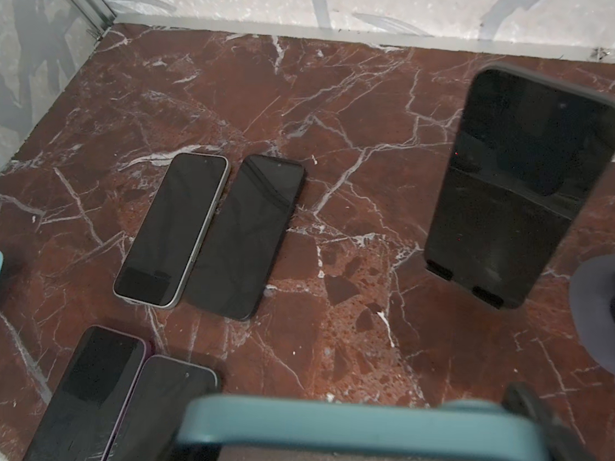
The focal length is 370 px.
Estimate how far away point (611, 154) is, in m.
0.169
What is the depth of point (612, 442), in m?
0.236
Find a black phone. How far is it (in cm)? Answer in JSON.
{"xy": [541, 132], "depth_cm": 18.0}
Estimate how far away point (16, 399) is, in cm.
32.5
